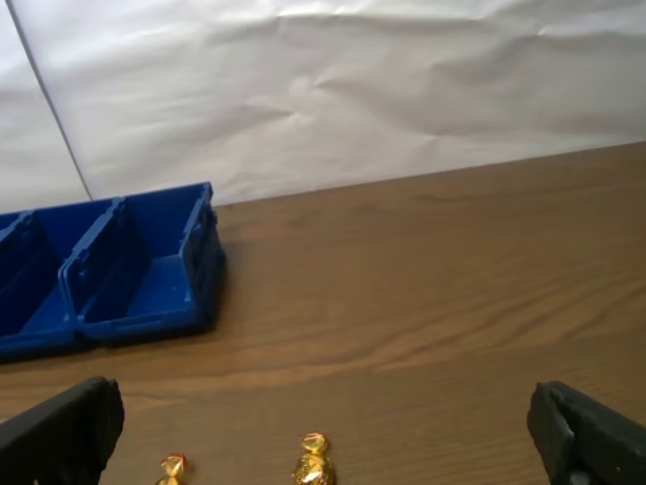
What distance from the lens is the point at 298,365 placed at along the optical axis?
0.34m

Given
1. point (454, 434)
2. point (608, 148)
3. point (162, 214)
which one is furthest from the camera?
point (608, 148)

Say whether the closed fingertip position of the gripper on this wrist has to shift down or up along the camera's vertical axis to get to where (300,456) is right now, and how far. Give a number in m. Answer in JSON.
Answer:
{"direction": "down", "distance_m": 0.100}

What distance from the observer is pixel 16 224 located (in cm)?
44.2

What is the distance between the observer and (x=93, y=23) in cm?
49.9

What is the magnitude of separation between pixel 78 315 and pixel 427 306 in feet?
0.94

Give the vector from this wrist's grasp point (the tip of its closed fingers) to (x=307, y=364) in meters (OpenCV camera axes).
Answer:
(-0.014, 0.062, 0.238)

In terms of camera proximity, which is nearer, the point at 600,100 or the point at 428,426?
the point at 428,426

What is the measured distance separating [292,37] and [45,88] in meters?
0.30

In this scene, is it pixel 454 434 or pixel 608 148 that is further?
pixel 608 148

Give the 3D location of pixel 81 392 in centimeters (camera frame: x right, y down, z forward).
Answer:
(-4.6, 2.9, 8.4)

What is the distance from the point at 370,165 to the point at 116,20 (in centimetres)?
34.7

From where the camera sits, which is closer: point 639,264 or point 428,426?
point 428,426

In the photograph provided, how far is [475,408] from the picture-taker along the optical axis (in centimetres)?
28.1

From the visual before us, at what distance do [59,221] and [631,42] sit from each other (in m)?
0.71

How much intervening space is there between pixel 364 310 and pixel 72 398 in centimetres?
31.5

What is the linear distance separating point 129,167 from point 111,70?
120mm

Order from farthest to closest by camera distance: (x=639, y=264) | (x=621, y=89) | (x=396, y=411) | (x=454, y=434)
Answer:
(x=621, y=89) > (x=639, y=264) > (x=396, y=411) > (x=454, y=434)

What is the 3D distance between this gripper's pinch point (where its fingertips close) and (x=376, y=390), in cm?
22.2

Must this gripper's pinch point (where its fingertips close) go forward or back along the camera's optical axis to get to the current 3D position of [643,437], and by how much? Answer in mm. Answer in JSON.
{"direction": "back", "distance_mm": 30}

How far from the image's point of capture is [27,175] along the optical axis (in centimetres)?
57.6

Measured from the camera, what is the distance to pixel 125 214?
461mm

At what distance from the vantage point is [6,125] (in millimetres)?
544

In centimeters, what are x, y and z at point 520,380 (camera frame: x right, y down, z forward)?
(13.4, 9.4, 29.5)

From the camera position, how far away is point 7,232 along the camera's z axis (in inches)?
16.89

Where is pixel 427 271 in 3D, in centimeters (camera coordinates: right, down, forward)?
(10.0, 2.8, 42.1)

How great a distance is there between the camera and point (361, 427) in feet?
0.92
